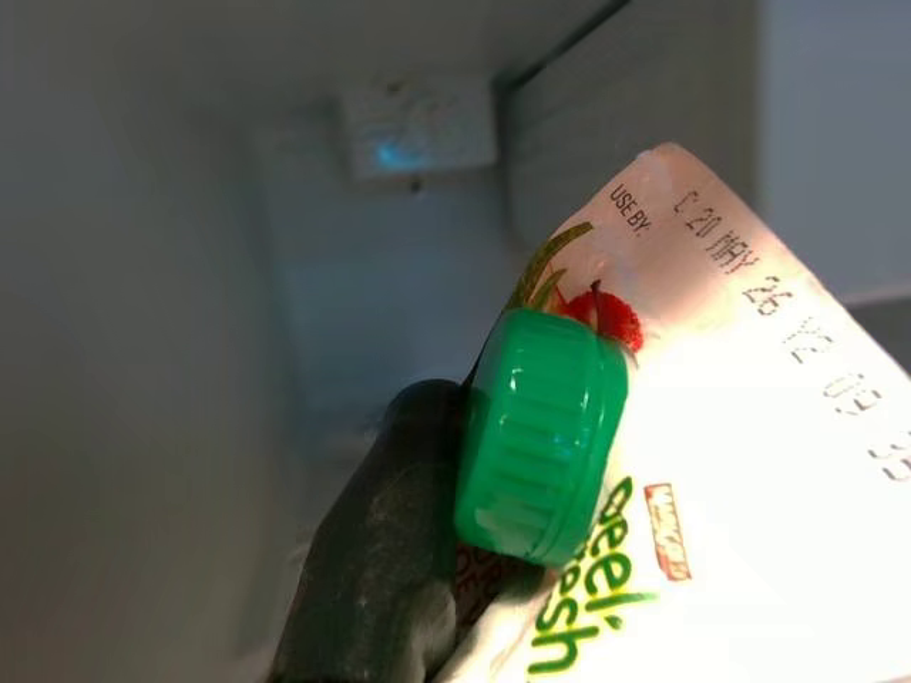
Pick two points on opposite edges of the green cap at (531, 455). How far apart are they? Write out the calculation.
Real size ≈ 2.7 cm
Edge pixels: (505, 553), (568, 319)
Size in pixels = √((568 - 505)² + (553 - 319)²) = 242 px
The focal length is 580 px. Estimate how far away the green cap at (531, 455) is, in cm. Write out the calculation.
Depth = focal length × real size / size in pixels = 580 × 2.7 / 242 = 6.5 cm
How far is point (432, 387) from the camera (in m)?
0.078
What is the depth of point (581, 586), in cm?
6.1
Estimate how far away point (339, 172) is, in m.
0.329
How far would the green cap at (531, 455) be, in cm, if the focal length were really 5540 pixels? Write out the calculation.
Depth = focal length × real size / size in pixels = 5540 × 2.7 / 242 = 61.8 cm
